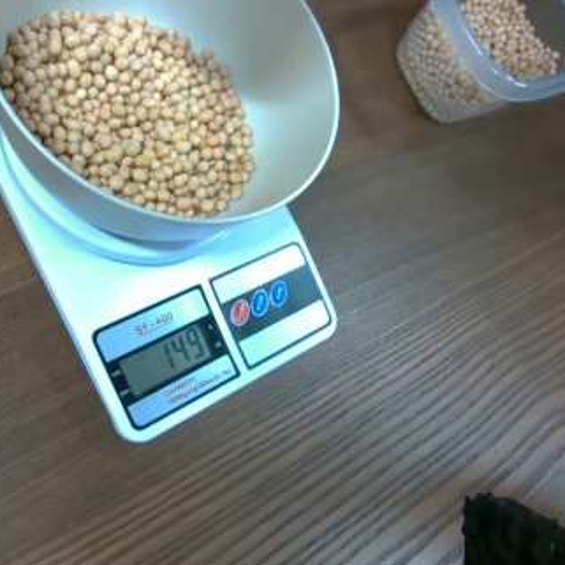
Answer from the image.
<question>From where the fingers are now, what move reaches the bowl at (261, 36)? Give all three directions.</question>
<answer>Go 2.5 centimeters to the right, 7.4 centimeters up and 26.9 centimeters forward.</answer>
<question>Tell me how much farther the gripper must advance to line up with the scale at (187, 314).</question>
<answer>Still 20.6 centimeters.</answer>
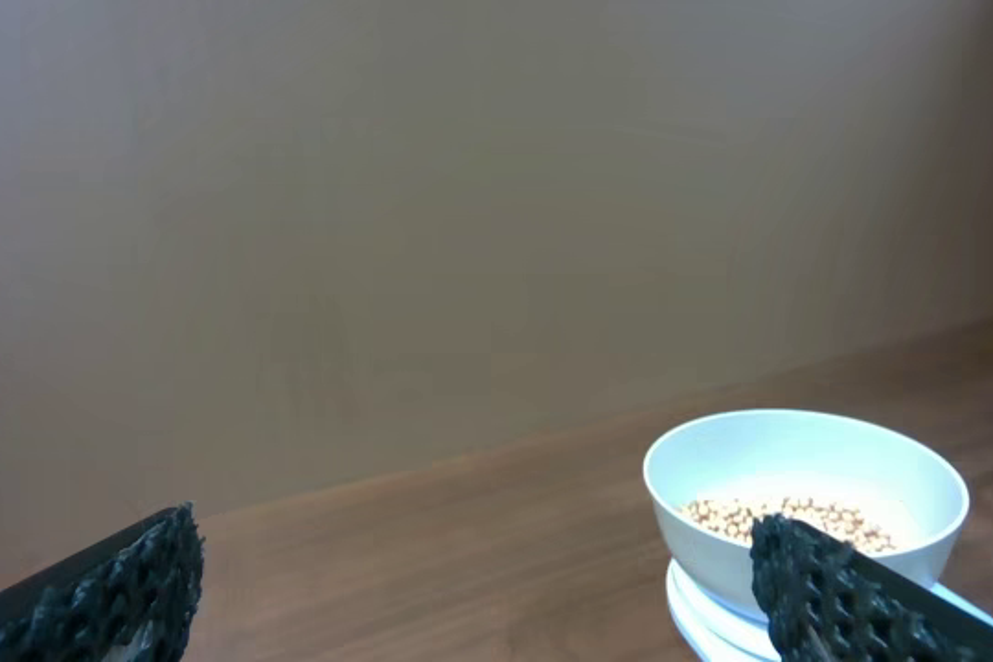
<question>From where the fingers are now, what move reaches the scale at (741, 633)? Give all three directions.</question>
<answer>Go 13.6 centimeters to the right, 21.6 centimeters down and 14.7 centimeters forward.</answer>
<question>Tell me how much farther the gripper must advance to line up with the bowl at (754, 453).</question>
<answer>Still 27.4 centimeters.</answer>
